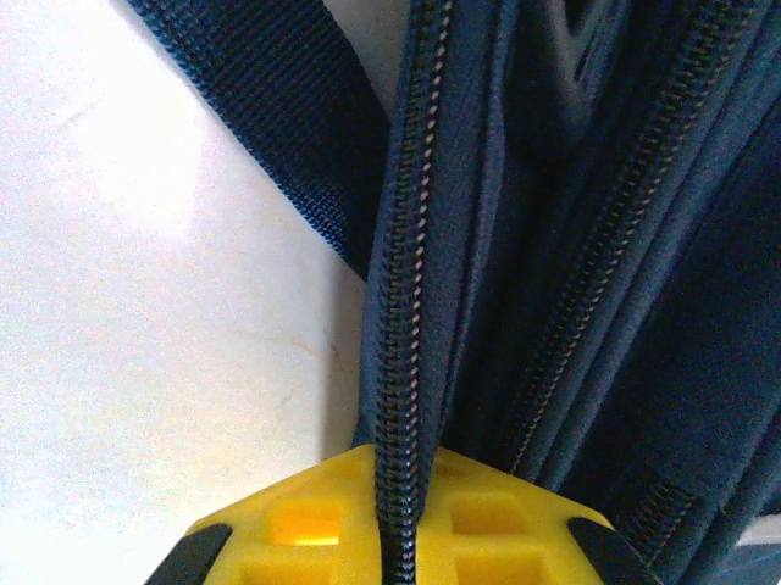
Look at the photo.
The lateral move that lines the hand up with the bag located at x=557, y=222 is 0.03m right.
In gripper coordinates, the vertical delta from the gripper's pointing axis to the bag is 0.05m up.
The zip located at x=399, y=494 sits 0.03m from the gripper's fingertips.
